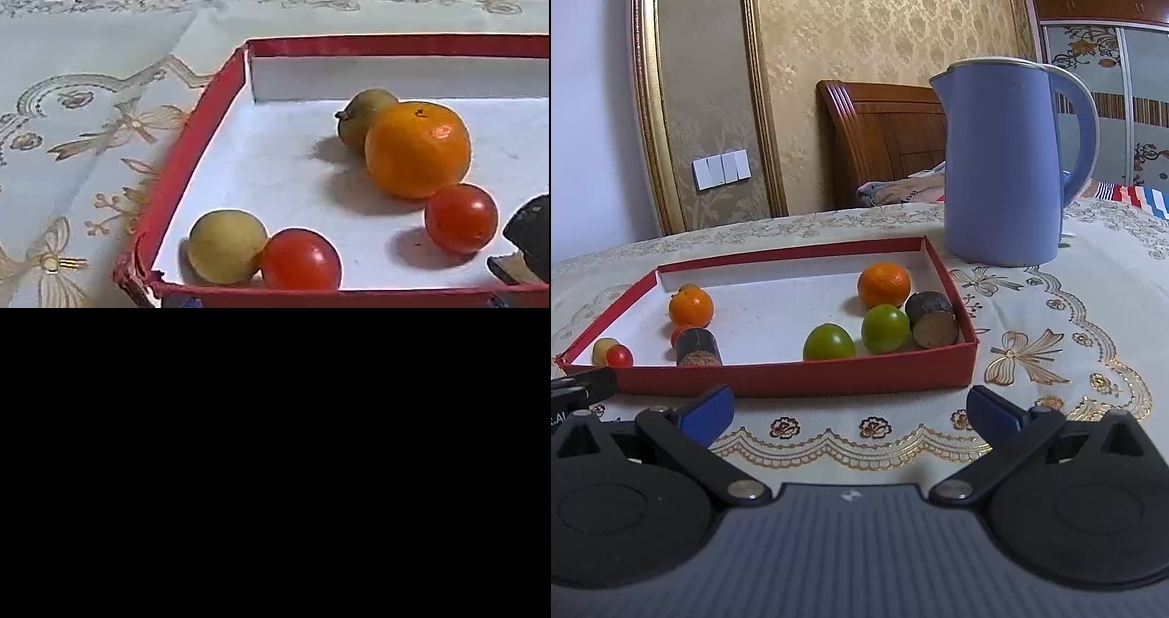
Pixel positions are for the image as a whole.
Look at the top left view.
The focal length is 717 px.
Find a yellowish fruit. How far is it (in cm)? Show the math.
Pixel: (226, 247)
Edge pixels: (188, 234), (258, 260)
Span in the image = √((258 - 188)² + (260 - 234)²) = 75 px
Real span ≈ 2.6 cm
Distance = focal length × real span / span in the image = 717 × 2.6 / 75 = 24.9 cm
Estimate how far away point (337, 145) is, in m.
0.341
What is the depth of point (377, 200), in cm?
30.0
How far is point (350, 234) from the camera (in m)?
0.280
